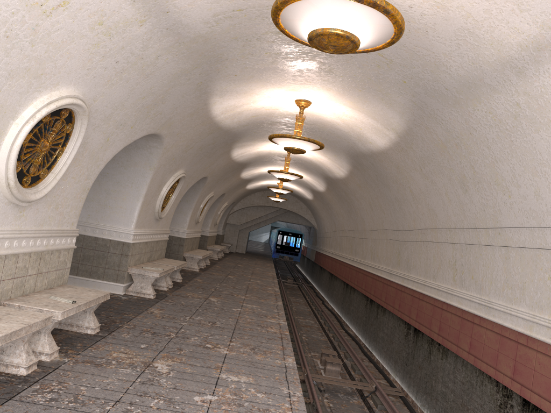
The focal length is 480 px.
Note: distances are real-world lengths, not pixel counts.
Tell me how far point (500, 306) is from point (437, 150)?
2.34 m

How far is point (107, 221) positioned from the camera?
29.5 feet

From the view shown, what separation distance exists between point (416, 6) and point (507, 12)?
858mm

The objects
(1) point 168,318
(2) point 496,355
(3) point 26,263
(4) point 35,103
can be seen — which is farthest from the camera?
(1) point 168,318

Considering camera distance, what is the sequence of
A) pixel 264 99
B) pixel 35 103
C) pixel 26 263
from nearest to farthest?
1. pixel 35 103
2. pixel 26 263
3. pixel 264 99

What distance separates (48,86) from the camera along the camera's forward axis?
422 cm

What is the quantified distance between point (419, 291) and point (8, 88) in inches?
303

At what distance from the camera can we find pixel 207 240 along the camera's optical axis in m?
20.9

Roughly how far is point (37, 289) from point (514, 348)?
220 inches

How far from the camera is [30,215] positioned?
4.99 m

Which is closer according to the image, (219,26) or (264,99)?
(219,26)

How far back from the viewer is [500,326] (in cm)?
604

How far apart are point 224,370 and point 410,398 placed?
4.93m

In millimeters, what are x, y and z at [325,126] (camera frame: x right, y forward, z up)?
(1031, 9880, 1654)

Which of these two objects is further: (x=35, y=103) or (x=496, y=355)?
(x=496, y=355)

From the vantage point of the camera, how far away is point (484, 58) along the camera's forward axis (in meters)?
4.57

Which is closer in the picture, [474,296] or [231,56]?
[231,56]

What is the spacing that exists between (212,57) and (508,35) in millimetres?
3384

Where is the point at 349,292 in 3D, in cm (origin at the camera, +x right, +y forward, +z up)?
(258, 1663, -301)

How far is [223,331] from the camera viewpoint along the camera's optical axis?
7301 millimetres

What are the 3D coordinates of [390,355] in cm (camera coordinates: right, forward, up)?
(258, 1072, -335)

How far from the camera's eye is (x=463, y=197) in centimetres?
697

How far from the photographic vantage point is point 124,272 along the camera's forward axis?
893cm
